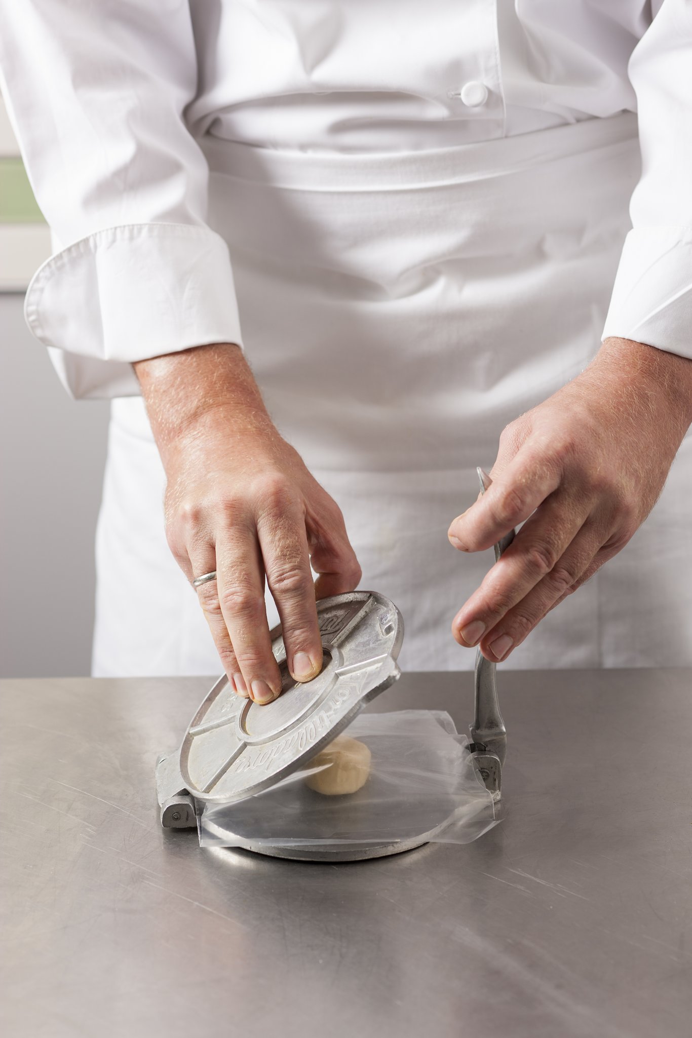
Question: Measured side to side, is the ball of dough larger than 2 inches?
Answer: Nope.

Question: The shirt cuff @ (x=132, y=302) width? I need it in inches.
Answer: About 5.2 inches.

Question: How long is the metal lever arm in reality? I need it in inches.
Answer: About 6.8 inches.

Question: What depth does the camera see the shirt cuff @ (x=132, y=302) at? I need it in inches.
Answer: About 38.7 inches.

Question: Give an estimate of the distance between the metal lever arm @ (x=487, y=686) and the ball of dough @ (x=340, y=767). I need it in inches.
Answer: About 4.0 inches.

